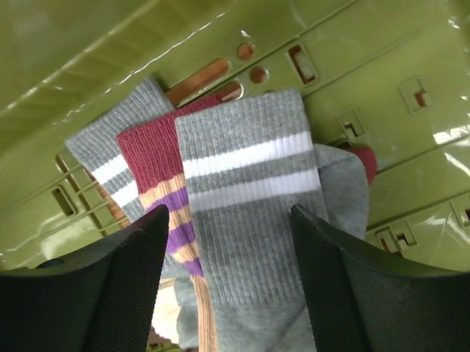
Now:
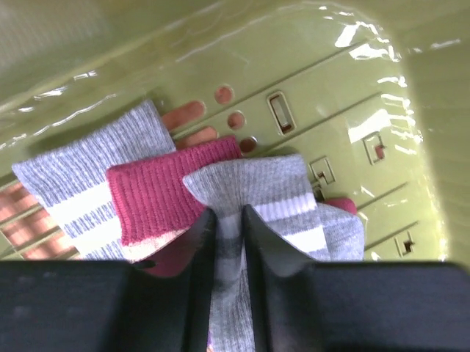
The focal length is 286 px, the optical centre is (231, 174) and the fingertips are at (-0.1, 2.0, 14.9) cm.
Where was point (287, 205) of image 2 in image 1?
[282, 144]
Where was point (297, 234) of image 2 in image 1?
[291, 175]
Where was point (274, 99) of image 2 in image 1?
[297, 51]
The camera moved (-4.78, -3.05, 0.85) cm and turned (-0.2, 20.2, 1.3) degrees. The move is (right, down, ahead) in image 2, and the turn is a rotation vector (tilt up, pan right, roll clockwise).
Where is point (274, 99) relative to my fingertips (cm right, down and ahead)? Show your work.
In image 1: (297, 51)
Lens distortion: small
With the camera's turn undone = (297, 51) rotated by (0.2, -20.2, -1.3) degrees = (192, 52)
Disparity in x = 192 - 274 = -82 px
Pixels from centre = 192 - 231 = -39 px
Depth = (focal length * move right - pixels from centre * move ahead) / disparity = (286 * (-4.78) - (-39) * 0.85) / (-82) = (-1367.08 - (-33.15)) / (-82) = -1333.93 / (-82) = 16.3 cm
Right of the camera = (x - centre x) * depth / focal length = (274 - 231) * 16.3 / 286 = 2.5 cm
Down from the camera = (y - centre y) * depth / focal length = (99 - 174) * 16.3 / 286 = -4.3 cm
From the fingertips = (right, down, depth) - fingertips = (2.5, -4.3, 16.3) - (-0.1, 2.0, 14.9) = (2.6, -6.3, 1.4) cm
Is that point where the fingertips would close? no
